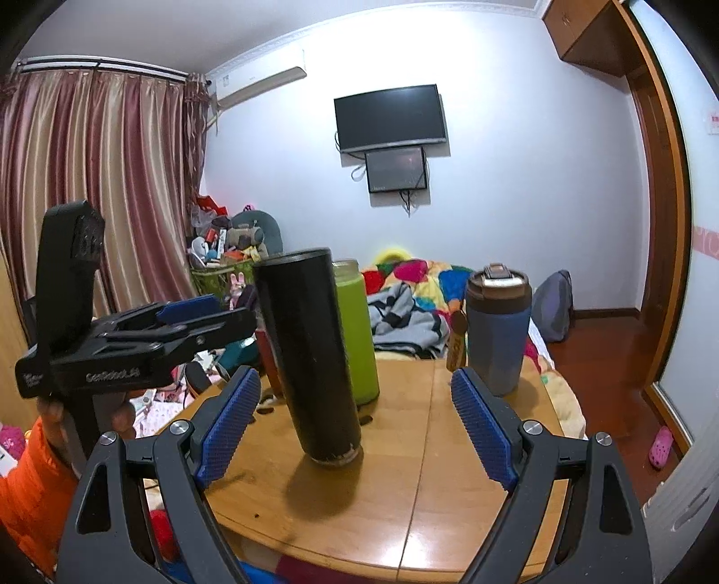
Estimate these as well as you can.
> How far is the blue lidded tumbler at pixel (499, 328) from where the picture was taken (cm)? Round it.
27 cm.
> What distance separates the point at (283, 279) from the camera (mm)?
183 mm.
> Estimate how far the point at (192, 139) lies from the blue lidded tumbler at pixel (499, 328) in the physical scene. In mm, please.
2628 mm.
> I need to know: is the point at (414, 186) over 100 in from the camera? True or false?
False.
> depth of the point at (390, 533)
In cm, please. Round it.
16 cm.
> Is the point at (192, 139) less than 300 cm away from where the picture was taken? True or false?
True.
